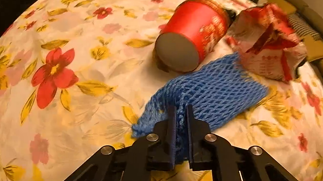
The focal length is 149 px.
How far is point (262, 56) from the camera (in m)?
0.194
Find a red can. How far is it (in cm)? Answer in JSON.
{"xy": [195, 35], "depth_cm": 13.9}
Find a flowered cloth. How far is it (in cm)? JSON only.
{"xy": [62, 35], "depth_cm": 16.0}
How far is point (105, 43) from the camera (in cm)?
17.0
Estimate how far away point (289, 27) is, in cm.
17.3
